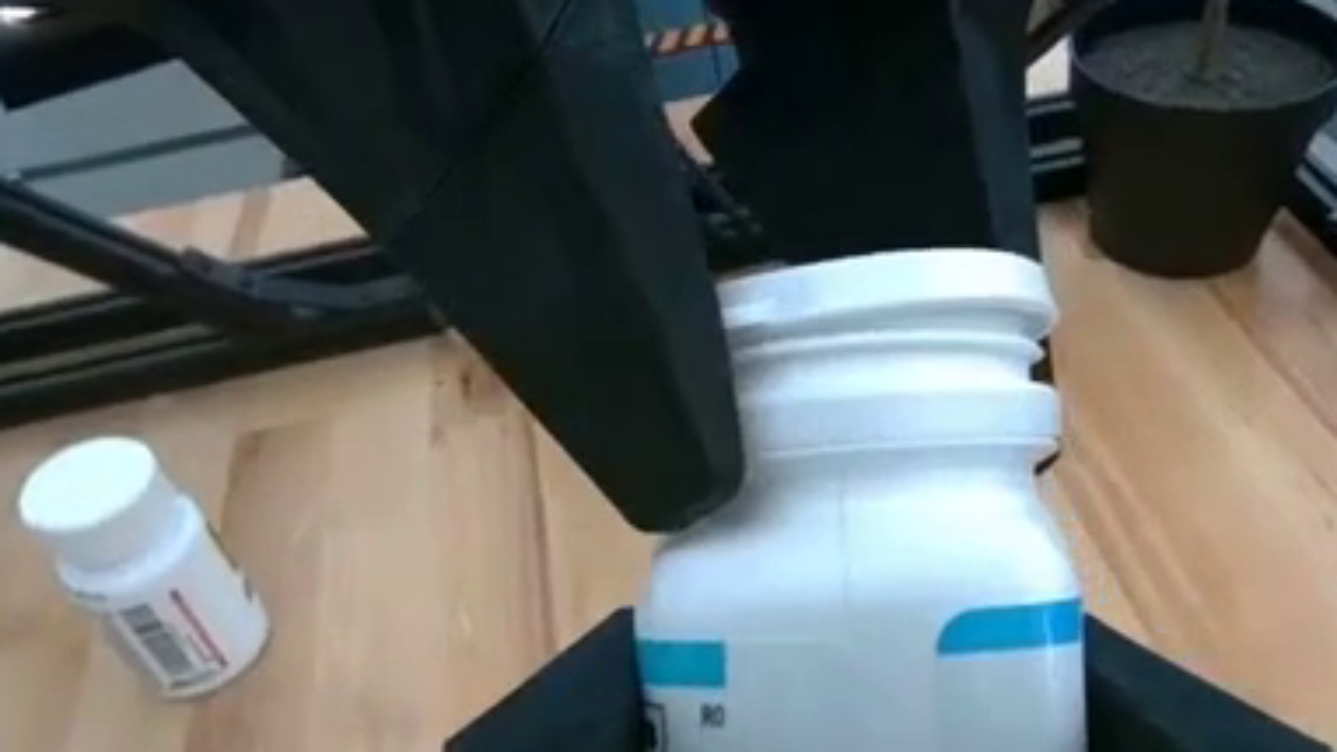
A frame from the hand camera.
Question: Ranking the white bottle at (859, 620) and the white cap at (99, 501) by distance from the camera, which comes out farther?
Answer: white cap

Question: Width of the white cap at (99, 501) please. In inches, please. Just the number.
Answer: 1.6

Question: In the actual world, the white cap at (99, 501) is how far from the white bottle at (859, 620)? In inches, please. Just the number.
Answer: 14.2

